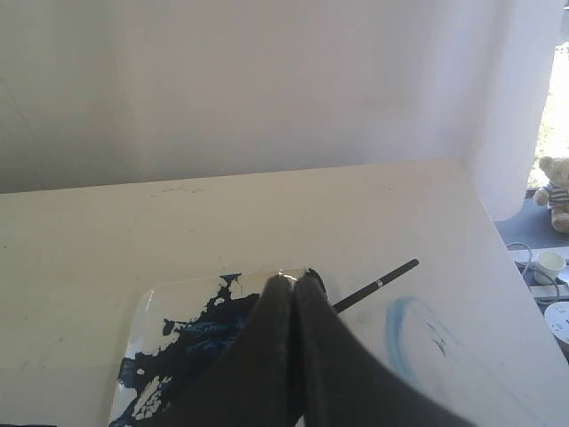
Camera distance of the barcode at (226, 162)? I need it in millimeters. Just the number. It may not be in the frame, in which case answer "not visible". not visible
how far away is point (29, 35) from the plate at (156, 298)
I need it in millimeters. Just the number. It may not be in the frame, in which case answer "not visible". 463
